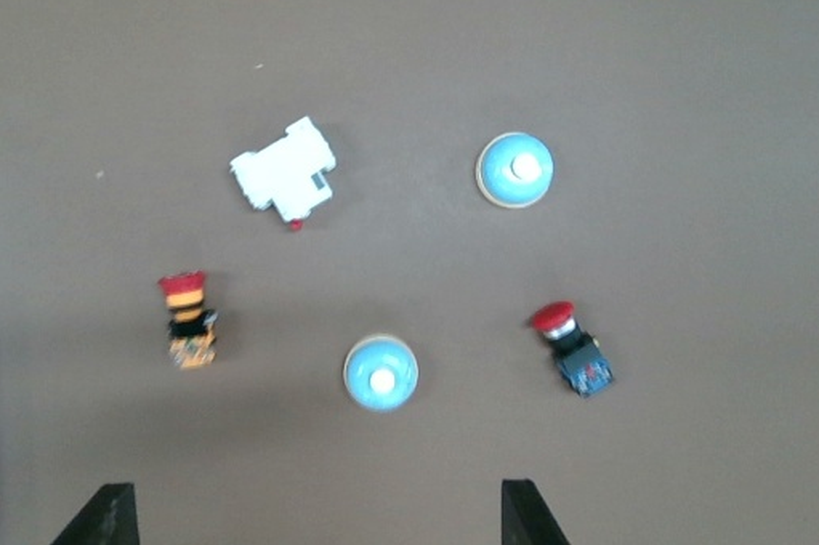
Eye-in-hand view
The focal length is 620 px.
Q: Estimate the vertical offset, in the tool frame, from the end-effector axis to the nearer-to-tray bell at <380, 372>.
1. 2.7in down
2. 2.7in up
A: 1
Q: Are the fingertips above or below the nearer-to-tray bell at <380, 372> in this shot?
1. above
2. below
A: 2
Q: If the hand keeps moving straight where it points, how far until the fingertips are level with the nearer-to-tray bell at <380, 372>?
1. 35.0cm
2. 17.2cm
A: 1
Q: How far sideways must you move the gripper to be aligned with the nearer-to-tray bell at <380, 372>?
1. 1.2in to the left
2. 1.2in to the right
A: 2
